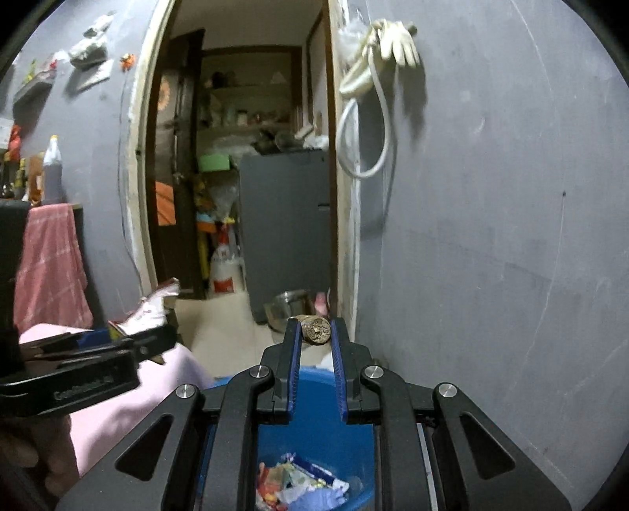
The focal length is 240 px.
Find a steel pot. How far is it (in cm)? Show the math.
Pixel: (284, 309)
Edge pixels: (267, 323), (308, 292)
Apparent size = sqrt((308 - 267)^2 + (323 - 292)^2) = 51 px
Real size: about 22.6 cm
Depth = focal length * real size / apparent size = 240 * 22.6 / 51 = 106.4 cm
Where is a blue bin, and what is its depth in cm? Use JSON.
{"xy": [314, 393], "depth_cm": 34.4}
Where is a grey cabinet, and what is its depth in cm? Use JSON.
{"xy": [286, 228], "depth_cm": 112.4}
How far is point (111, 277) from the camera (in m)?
0.63
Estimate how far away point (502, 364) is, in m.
0.34
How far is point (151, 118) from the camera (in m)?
0.60
